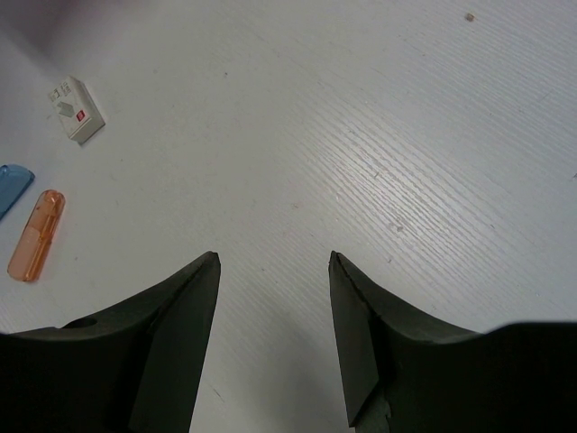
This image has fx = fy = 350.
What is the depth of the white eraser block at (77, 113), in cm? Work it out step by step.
True size ≈ 5.7 cm
Endpoints: (60, 83), (90, 136)
Size in pixels = √((90 − 60)² + (136 − 83)²) = 61 px
Distance = focal length × true size / size in pixels = 350 × 5.7 / 61 = 32.7 cm
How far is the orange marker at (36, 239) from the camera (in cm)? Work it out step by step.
True size ≈ 8.5 cm
Endpoints: (19, 280), (57, 191)
Size in pixels = √((57 − 19)² + (280 − 191)²) = 97 px
Distance = focal length × true size / size in pixels = 350 × 8.5 / 97 = 30.7 cm
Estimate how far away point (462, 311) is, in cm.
22.5
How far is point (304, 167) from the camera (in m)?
0.266
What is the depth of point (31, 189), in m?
0.336
